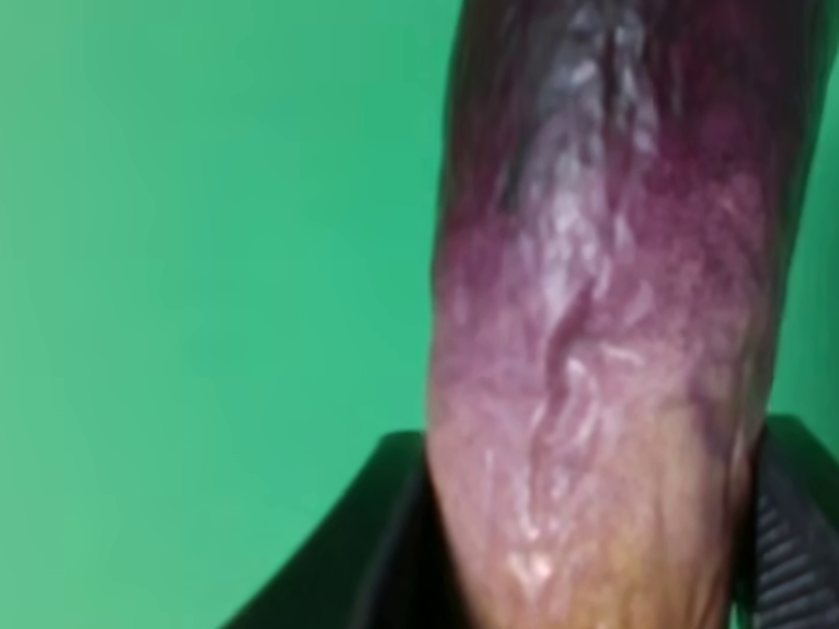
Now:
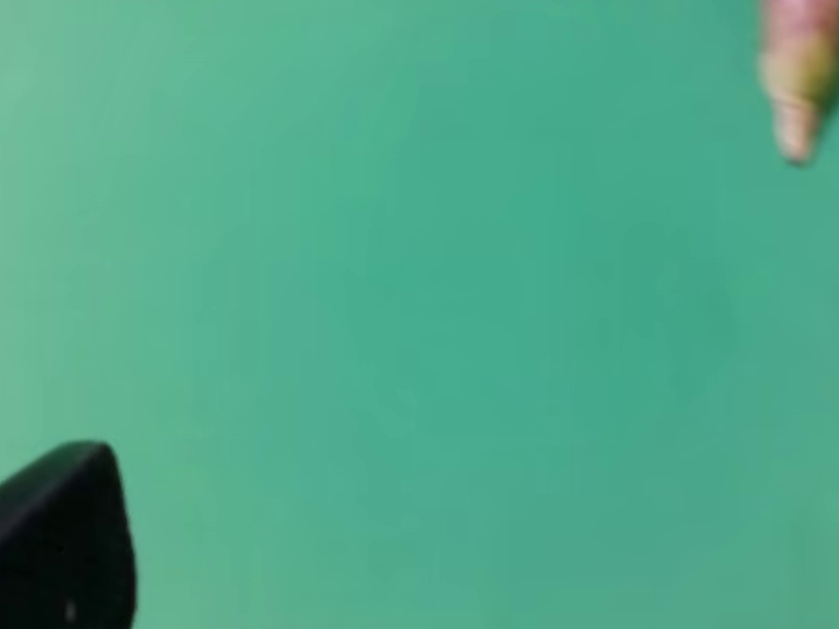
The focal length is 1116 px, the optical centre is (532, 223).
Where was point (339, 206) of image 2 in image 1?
out of view
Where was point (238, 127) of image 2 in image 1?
out of view
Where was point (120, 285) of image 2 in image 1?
out of view
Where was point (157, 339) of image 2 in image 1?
out of view
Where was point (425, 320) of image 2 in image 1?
out of view
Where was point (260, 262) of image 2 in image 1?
out of view
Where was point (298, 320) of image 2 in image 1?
out of view
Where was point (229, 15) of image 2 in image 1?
out of view
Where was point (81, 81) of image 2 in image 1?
out of view
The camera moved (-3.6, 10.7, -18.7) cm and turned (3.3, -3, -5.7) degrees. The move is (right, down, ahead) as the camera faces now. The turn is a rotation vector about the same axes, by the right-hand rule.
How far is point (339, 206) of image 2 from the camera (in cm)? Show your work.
Same point in image 1: out of view, so can't triangulate
Depth by eye ~ 37.1 cm
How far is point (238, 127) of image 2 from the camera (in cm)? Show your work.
Same point in image 1: out of view, so can't triangulate
Depth by eye ~ 38.7 cm
